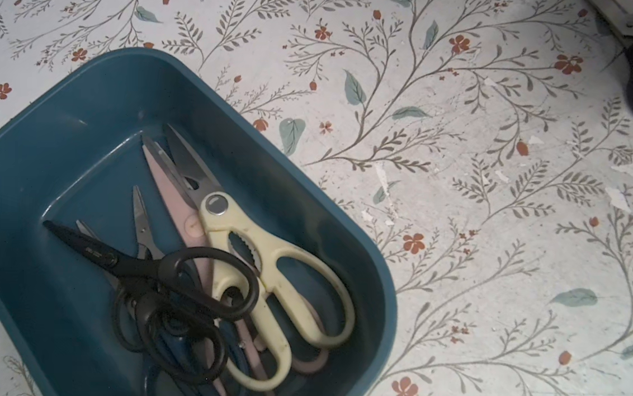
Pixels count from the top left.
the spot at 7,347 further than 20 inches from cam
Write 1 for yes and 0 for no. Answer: 0
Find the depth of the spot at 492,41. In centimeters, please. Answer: 34.3 centimeters
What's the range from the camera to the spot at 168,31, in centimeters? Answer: 33.2 centimeters
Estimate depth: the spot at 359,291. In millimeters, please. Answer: 216 millimeters
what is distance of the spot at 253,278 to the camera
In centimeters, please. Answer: 20.8 centimeters
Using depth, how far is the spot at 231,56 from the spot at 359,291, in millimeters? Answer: 216 millimeters
